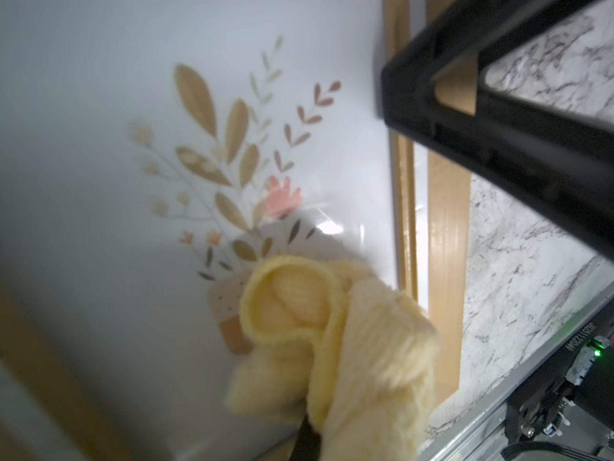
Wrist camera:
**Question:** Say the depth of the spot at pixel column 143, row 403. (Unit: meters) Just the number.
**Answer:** 0.089

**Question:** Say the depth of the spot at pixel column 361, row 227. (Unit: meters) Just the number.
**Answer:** 0.093

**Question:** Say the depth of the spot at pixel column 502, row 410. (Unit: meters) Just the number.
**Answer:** 0.208

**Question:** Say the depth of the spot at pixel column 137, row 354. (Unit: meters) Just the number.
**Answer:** 0.084

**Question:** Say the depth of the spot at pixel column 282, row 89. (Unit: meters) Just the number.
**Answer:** 0.073

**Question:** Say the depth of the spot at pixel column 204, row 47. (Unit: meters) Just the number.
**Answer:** 0.064

